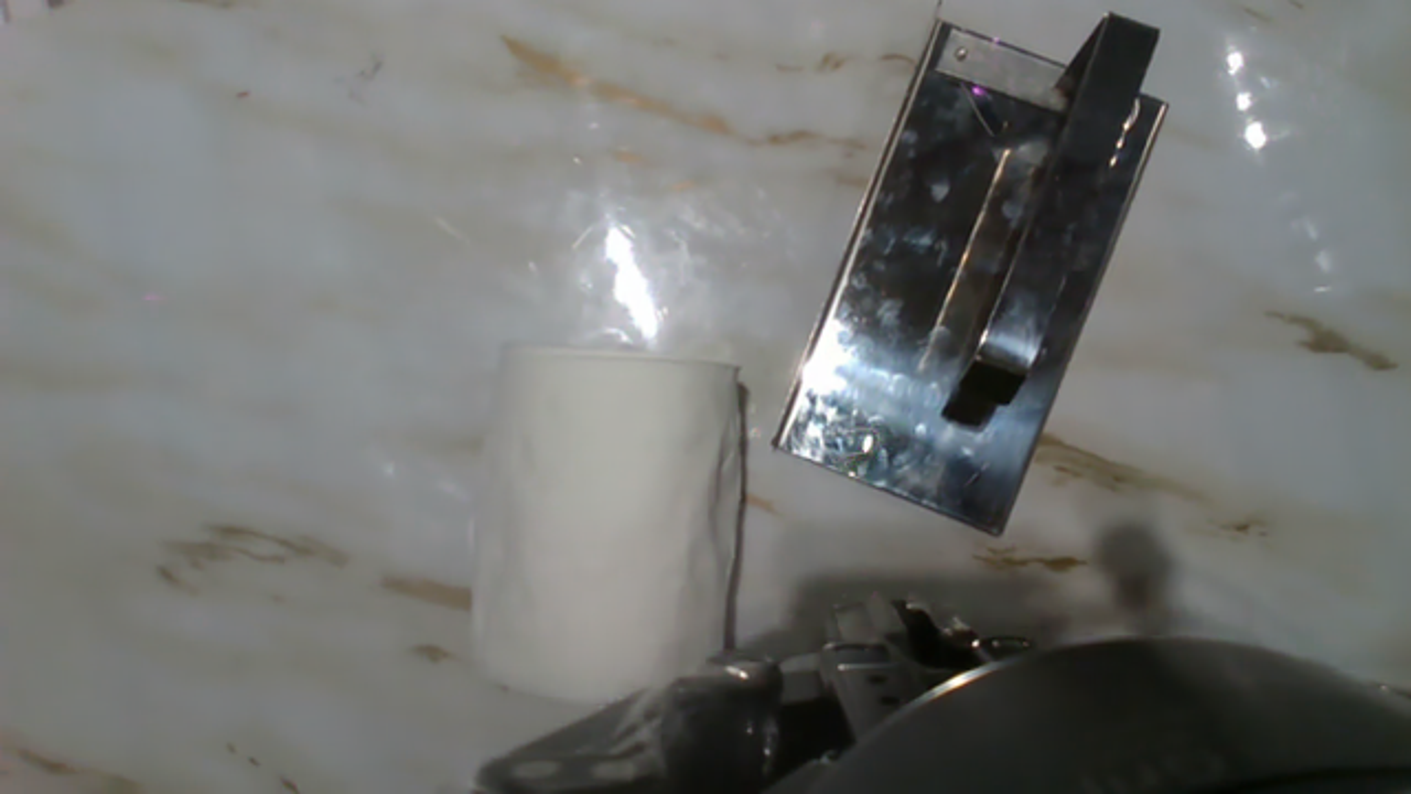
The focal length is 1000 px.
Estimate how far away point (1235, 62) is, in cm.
40.3
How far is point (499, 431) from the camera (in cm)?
33.4
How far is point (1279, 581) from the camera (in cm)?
40.1
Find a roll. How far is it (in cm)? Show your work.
Position in the image: (605, 539)
Edge pixels: (586, 702), (626, 354)
Apparent span = √((626 - 586)² + (702 - 354)²) = 350 px
Actual span ≈ 11.2 cm
Distance from the camera = focal length × actual span / apparent span = 1000 × 11.2 / 350 = 32.0 cm
